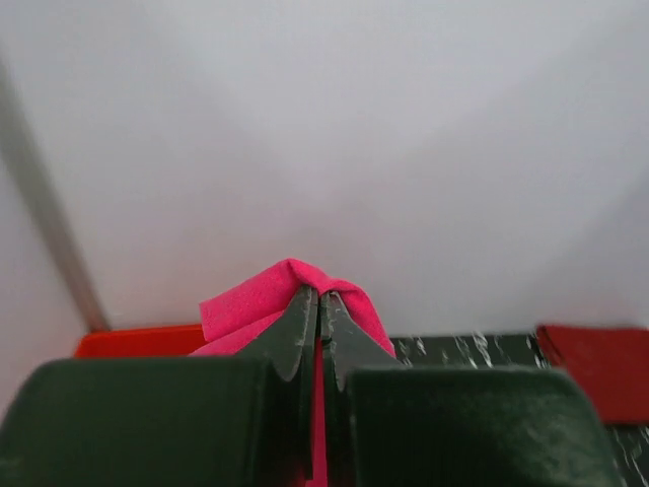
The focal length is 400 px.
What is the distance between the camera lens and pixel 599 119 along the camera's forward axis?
0.56 m

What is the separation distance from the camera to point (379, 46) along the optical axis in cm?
48.3

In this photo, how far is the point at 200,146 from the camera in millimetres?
546

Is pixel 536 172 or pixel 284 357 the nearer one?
pixel 284 357

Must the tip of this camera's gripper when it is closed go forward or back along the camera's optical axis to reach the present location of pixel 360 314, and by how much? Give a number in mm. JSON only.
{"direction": "back", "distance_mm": 31}

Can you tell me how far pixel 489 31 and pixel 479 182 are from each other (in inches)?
8.47

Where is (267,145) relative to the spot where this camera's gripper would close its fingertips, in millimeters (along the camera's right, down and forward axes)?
(-80, -161, 403)

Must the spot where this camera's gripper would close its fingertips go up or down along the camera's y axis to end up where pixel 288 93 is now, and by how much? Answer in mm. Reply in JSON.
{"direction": "up", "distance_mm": 218}

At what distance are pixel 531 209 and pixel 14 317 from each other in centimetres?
79.0

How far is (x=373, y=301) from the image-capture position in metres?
0.77

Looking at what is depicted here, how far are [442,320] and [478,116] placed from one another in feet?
1.41

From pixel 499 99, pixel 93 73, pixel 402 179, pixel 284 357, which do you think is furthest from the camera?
pixel 402 179

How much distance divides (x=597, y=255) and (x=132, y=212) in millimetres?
821

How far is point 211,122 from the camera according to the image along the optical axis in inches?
20.72

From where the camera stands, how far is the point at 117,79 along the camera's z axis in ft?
1.59

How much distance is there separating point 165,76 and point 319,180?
244 mm

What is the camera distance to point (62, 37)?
0.45 metres

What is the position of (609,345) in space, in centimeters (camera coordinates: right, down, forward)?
(59.6, 20.6, 82.1)

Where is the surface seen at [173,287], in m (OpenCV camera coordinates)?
(-0.272, 0.072, 0.706)

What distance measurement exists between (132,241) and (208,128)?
242mm

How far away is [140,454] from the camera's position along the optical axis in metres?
0.03

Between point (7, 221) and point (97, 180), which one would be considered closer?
point (7, 221)

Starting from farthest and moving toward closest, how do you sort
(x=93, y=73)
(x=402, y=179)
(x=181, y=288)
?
(x=181, y=288) → (x=402, y=179) → (x=93, y=73)

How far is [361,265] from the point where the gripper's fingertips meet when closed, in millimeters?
561

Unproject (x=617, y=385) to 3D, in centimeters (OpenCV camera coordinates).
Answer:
(2.4, 1.2, 3.3)

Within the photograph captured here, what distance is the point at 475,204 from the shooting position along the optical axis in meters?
0.64
